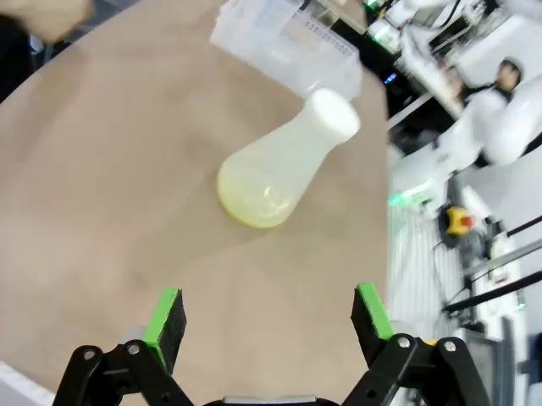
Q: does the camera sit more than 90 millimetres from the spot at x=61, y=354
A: Yes.
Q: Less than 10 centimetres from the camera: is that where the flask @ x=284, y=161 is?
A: No.
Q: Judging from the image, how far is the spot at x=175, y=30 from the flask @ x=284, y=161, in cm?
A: About 36.5 centimetres.
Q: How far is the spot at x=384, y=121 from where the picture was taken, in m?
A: About 0.693 metres.
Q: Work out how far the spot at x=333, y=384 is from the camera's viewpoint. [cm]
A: About 32.5 centimetres.
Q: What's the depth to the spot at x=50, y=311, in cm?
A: About 21.6 centimetres.
